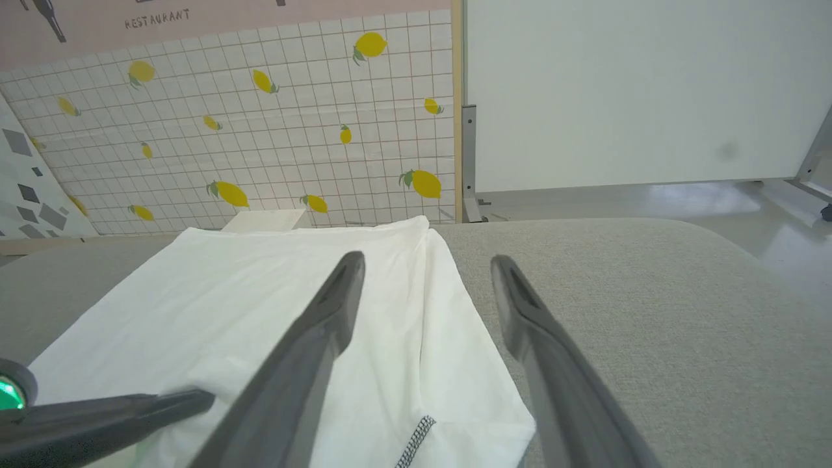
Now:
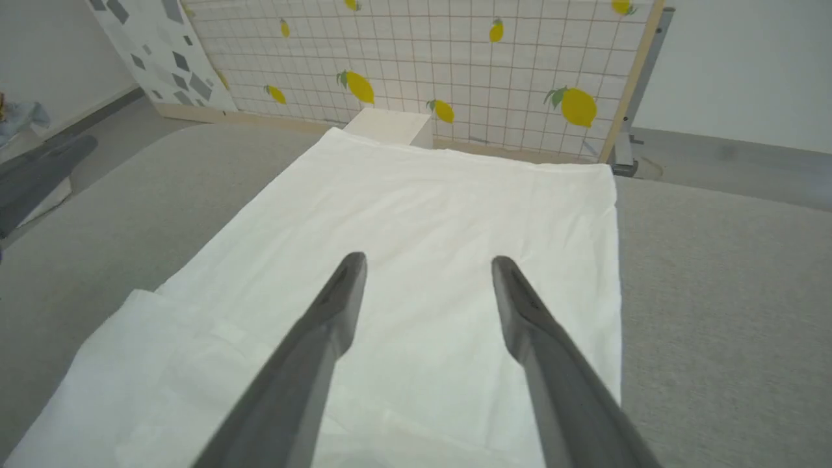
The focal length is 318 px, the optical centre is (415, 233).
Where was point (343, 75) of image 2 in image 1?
[213, 185]
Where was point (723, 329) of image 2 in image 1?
[494, 316]
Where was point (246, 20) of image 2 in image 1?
[104, 146]
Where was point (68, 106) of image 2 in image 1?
out of view
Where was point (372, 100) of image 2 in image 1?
[246, 203]
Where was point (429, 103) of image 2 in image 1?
[302, 198]
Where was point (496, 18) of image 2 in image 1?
[343, 125]
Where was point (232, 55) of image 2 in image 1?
[89, 180]
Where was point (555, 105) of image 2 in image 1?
[408, 185]
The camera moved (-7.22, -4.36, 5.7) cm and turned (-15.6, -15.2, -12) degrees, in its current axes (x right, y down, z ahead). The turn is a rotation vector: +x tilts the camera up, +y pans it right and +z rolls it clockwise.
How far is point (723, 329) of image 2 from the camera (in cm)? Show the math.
Same point in image 1: (494, 316)
Lens distortion: too large to triangulate
Depth ≈ 19.8 cm
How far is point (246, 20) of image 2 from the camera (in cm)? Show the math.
Same point in image 1: (104, 146)
Lens distortion: too large to triangulate
Depth ≈ 92.1 cm
